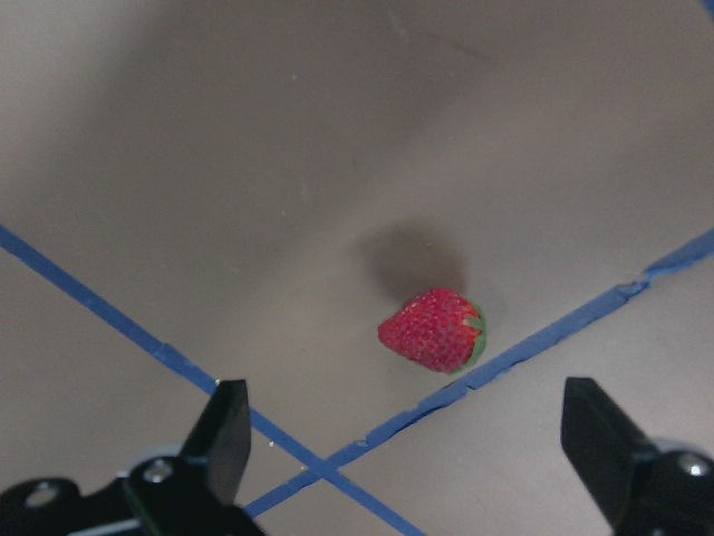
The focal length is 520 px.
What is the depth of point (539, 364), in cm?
21.7
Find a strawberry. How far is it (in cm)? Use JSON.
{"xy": [437, 332], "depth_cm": 18.0}
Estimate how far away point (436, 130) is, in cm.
17.0
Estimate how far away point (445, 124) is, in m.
0.169
